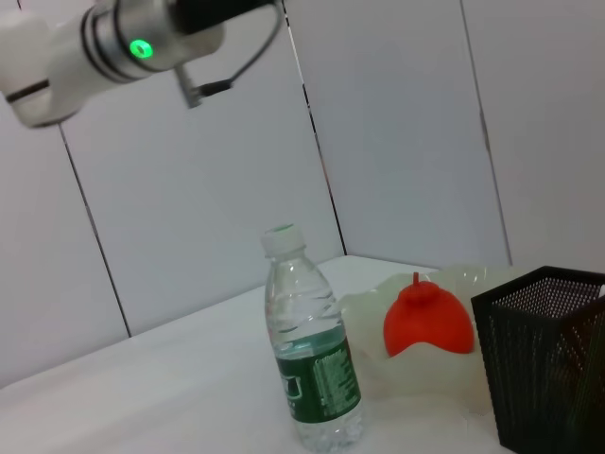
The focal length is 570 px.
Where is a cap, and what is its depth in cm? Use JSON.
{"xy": [280, 240], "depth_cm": 42.5}
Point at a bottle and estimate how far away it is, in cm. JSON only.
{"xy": [305, 326], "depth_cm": 42.6}
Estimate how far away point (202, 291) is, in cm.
95.3
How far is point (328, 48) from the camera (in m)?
0.902
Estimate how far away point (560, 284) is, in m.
0.401
